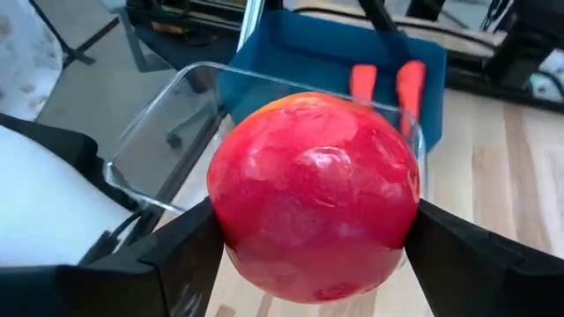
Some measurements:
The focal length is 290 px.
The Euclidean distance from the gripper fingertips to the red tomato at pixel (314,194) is 0.03 m.
